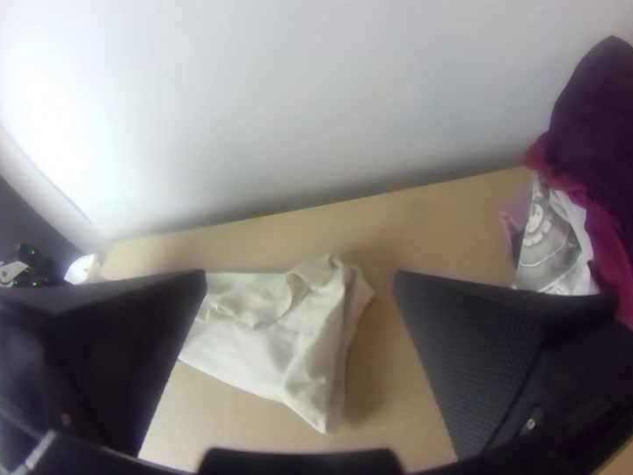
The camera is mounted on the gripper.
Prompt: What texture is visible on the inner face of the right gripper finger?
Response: A fine, dotted grid texture

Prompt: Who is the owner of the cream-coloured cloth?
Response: The photo does not show who owns the cloth, so this cannot be determined.

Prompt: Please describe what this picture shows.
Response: A cream-coloured cloth lies crumpled on a light tan surface between two dark gripper fingers, with a pile of purple, magenta and printed fabrics at the right and a pale wall behind.

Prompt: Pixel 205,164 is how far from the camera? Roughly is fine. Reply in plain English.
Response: Its depth is about 25 in.

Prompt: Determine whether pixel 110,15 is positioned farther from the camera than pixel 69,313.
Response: Yes.

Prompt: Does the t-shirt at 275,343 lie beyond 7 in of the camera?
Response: Yes.

